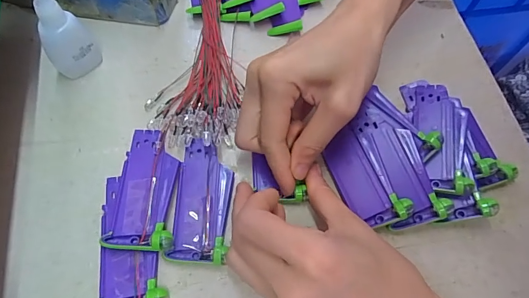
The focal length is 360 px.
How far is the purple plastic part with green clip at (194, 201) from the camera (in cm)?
25.0
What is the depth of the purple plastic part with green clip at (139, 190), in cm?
25.0
